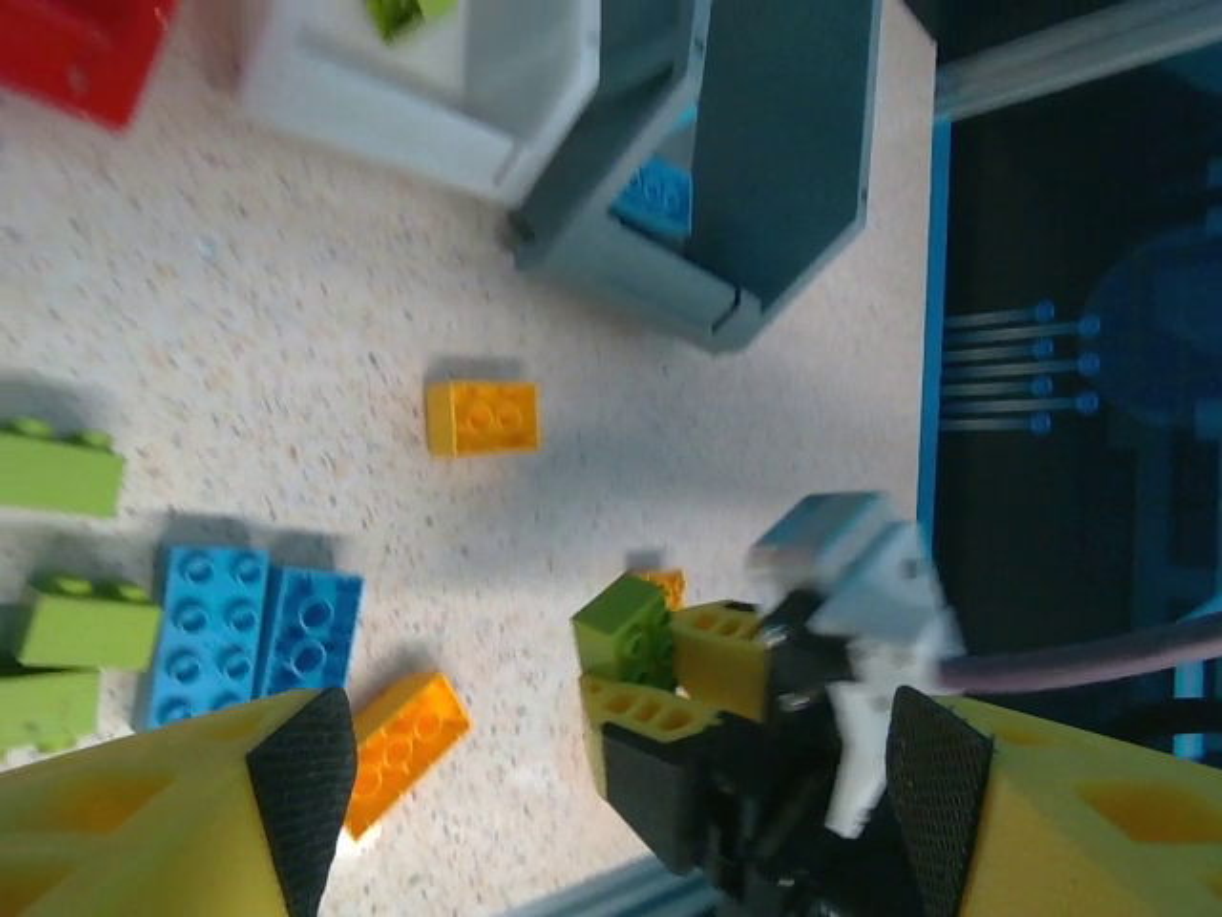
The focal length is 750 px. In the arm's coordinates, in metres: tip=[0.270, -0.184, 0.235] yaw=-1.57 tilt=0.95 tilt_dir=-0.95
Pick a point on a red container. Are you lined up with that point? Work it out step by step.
Red container: pixel (83, 56)
Where the gripper would land, going straight down: (120, 569)
Offset right in the picture ≈ -0.021 m
Offset up in the picture ≈ 0.148 m
Picture right, in the arm's axes = (cos(yaw), sin(yaw)) = (cos(-1.57), sin(-1.57)) = (0.001, -1.000)
Picture up, in the arm's axes = (-sin(yaw), cos(yaw)) = (1.000, 0.001)
Move = offset right × picture right + offset up × picture up = -0.021 × (0.001, -1.000) + 0.148 × (1.000, 0.001) = (0.148, 0.021) m
Target = tip + move = (0.270, -0.184) + (0.148, 0.021) = (0.418, -0.163) m
Distance to move = √(0.148² + 0.021²) = 0.149 m
Lined up (within 0.02 m)? 0.149 ≥ 0.02, so no
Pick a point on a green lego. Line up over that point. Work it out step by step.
Green lego: pixel (73, 472)
Where the gripper would land, going straight down: (120, 569)
Offset right in the picture ≈ -0.019 m
Offset up in the picture ≈ 0.032 m
Picture right, in the arm's axes = (cos(yaw), sin(yaw)) = (cos(-1.57), sin(-1.57)) = (0.001, -1.000)
Picture up, in the arm's axes = (-sin(yaw), cos(yaw)) = (1.000, 0.001)
Move = offset right × picture right + offset up × picture up = -0.019 × (0.001, -1.000) + 0.032 × (1.000, 0.001) = (0.032, 0.019) m
Target = tip + move = (0.270, -0.184) + (0.032, 0.019) = (0.302, -0.165) m
Distance to move = √(0.032² + 0.019²) = 0.037 m
Lined up before moving (within 0.02 m)? 0.037 ≥ 0.02, so no
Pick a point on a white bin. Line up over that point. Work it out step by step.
White bin: pixel (358, 94)
Where the gripper would land, going straight down: (120, 569)
Offset right in the picture ≈ 0.059 m
Offset up in the picture ≈ 0.166 m
Picture right, in the arm's axes = (cos(yaw), sin(yaw)) = (cos(-1.57), sin(-1.57)) = (0.001, -1.000)
Picture up, in the arm's axes = (-sin(yaw), cos(yaw)) = (1.000, 0.001)
Move = offset right × picture right + offset up × picture up = 0.059 × (0.001, -1.000) + 0.166 × (1.000, 0.001) = (0.166, -0.059) m
Target = tip + move = (0.270, -0.184) + (0.166, -0.059) = (0.436, -0.243) m
Distance to move = √(0.166² + (-0.059)²) = 0.176 m
Lined up before moving (within 0.02 m)? 0.176 ≥ 0.02, so no
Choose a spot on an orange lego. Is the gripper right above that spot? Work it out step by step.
Orange lego: pixel (478, 419)
Where the gripper would land, going straight down: (120, 569)
Offset right in the picture ≈ 0.131 m
Offset up in the picture ≈ 0.056 m
Picture right, in the arm's axes = (cos(yaw), sin(yaw)) = (cos(-1.57), sin(-1.57)) = (0.001, -1.000)
Picture up, in the arm's axes = (-sin(yaw), cos(yaw)) = (1.000, 0.001)
Move = offset right × picture right + offset up × picture up = 0.131 × (0.001, -1.000) + 0.056 × (1.000, 0.001) = (0.056, -0.131) m
Target = tip + move = (0.270, -0.184) + (0.056, -0.131) = (0.326, -0.315) m
Distance to move = √(0.056² + (-0.131)²) = 0.142 m
Lined up (within 0.02 m)? 0.142 ≥ 0.02, so no
